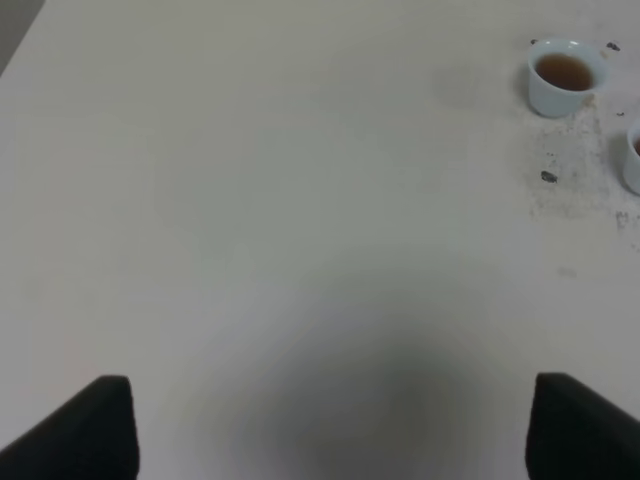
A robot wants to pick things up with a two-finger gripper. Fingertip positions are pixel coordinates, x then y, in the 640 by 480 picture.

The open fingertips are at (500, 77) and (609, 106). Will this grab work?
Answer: Yes

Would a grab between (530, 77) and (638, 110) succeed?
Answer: No

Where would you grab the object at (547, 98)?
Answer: [[503, 69], [609, 113]]

